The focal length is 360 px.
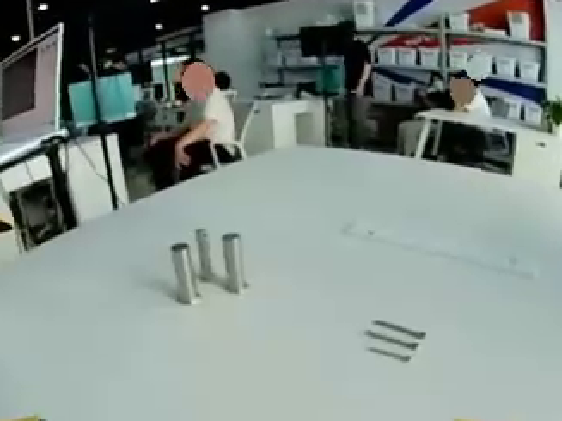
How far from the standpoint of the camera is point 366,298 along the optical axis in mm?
379

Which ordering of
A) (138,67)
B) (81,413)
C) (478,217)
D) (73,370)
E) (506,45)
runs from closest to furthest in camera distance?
(81,413) < (73,370) < (478,217) < (506,45) < (138,67)

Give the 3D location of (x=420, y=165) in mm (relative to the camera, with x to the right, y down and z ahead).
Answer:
(394, -134, 976)

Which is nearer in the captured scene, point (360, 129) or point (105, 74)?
point (105, 74)

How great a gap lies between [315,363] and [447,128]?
4.207m

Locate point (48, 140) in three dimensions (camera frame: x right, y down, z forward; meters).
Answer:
(-0.451, -0.157, 0.610)

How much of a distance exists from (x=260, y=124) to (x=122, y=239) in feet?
10.408

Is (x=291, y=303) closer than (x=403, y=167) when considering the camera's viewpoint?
Yes

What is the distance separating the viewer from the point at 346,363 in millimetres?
286

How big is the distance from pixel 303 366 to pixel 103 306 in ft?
0.778

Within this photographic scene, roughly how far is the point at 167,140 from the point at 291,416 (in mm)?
2513

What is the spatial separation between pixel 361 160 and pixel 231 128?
6.048ft

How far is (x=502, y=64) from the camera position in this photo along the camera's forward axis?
4.197 meters

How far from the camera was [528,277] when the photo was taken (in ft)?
1.329

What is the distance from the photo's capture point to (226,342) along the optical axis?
1.033 ft

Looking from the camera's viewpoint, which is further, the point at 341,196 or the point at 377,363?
the point at 341,196

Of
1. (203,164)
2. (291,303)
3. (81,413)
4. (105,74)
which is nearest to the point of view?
(81,413)

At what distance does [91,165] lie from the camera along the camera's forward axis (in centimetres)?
198.0

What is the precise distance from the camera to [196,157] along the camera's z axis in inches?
97.65

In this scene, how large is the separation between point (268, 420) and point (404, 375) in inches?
4.71

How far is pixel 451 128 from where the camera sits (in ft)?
12.623

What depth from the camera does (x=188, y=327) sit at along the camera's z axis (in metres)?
0.336

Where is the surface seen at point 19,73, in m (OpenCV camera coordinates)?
(-0.625, -0.376, 0.691)
